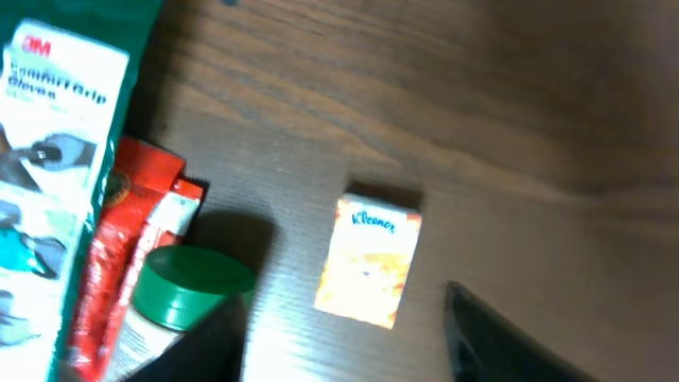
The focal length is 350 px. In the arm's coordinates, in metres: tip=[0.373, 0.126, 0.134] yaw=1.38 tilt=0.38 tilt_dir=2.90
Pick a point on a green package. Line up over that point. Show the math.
Green package: at (74, 40)
Where the gripper would land: (332, 237)
Offset right in the image: about -0.139 m
Offset up in the image: about 0.108 m
Image right, in the arm's axes = (cos(yaw), sin(yaw)) = (cos(1.38), sin(1.38)) = (0.190, 0.982)
Image up, in the arm's axes = (-sin(yaw), cos(yaw)) = (-0.982, 0.190)
Move = offset right * image right + offset up * image up = -0.139 * (0.190, 0.982) + 0.108 * (-0.982, 0.190) = (-0.132, -0.116) m
Goal = tip + move = (0.373, 0.126) + (-0.132, -0.116) = (0.241, 0.010) m
Length of the move = sqrt((-0.132)^2 + (-0.116)^2) = 0.176 m
Already lined up (within 0.02 m)? 0.176 >= 0.02, so no
